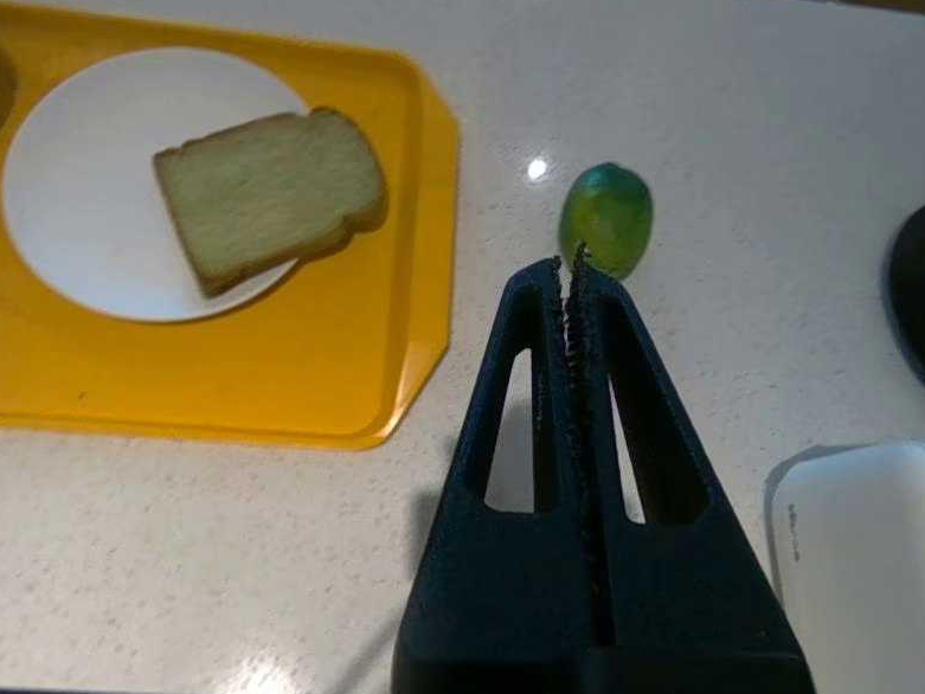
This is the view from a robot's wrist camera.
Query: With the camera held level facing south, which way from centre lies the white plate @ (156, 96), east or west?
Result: east
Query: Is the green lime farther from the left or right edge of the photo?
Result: left
